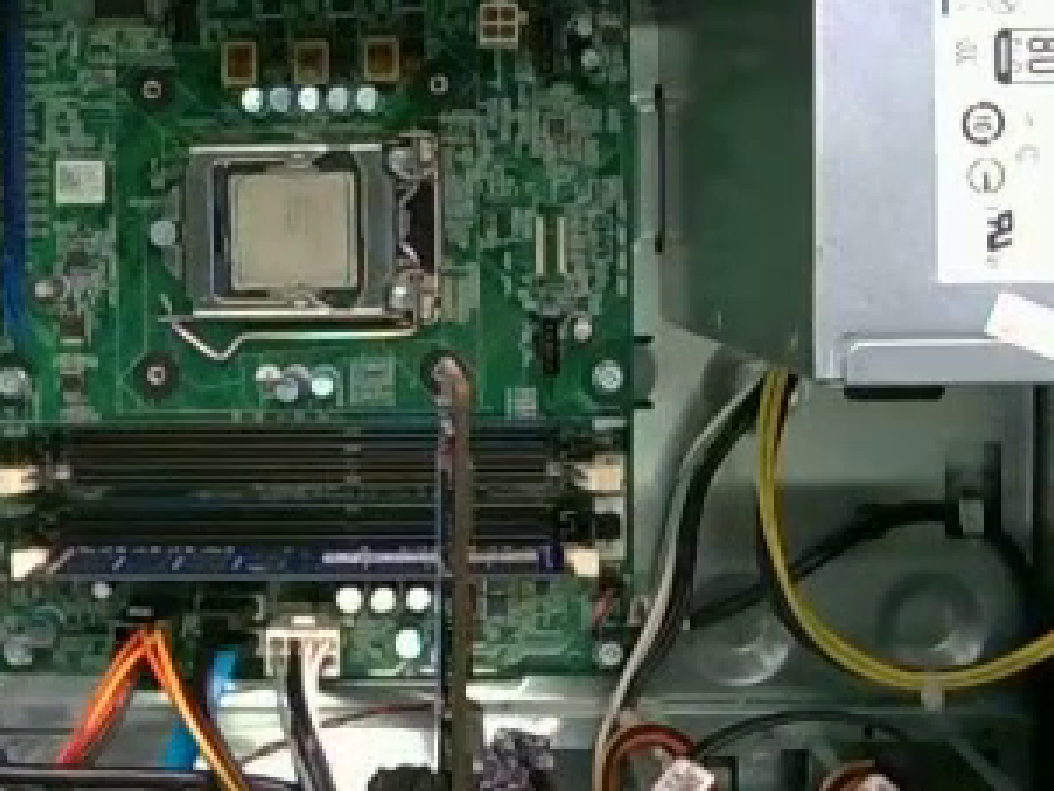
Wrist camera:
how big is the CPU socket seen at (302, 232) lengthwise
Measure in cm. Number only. 6.5
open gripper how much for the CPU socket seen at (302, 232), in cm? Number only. 4.5
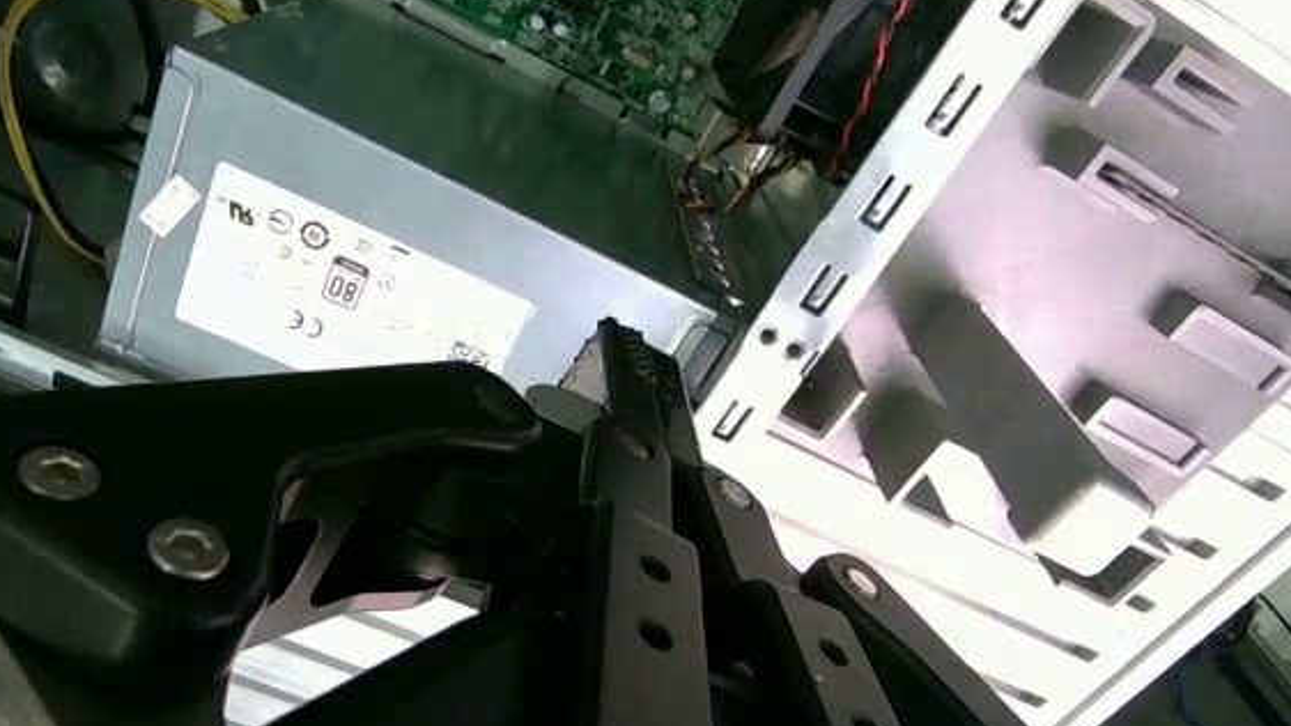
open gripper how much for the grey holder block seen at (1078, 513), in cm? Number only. 3.0
